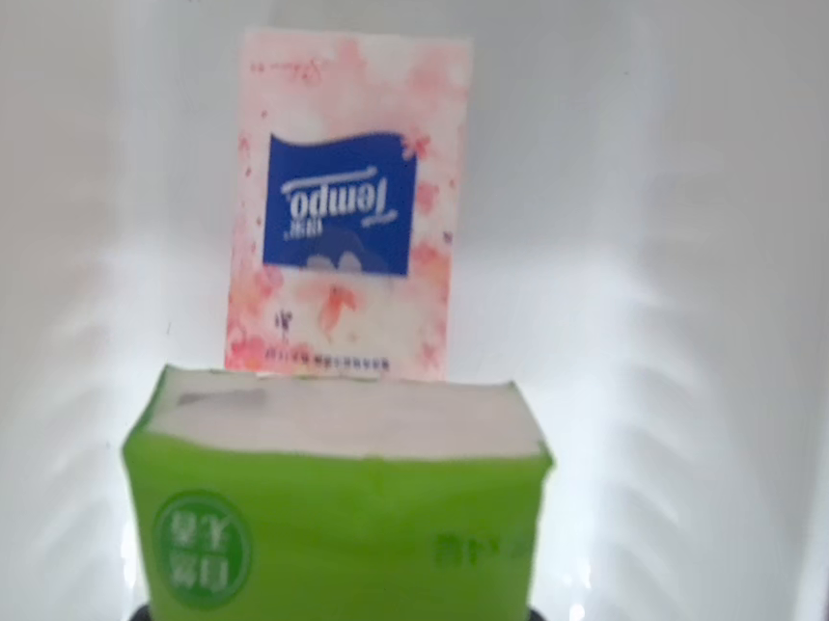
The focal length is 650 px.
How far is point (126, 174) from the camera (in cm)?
17.1
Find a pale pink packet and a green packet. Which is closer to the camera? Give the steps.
Pale pink packet: at (349, 105), depth: about 14.2 cm
Green packet: at (337, 507), depth: about 7.2 cm
Comparison: 7.2 < 14.2
Closer to the camera: green packet
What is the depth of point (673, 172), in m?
0.16
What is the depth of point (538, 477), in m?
0.07
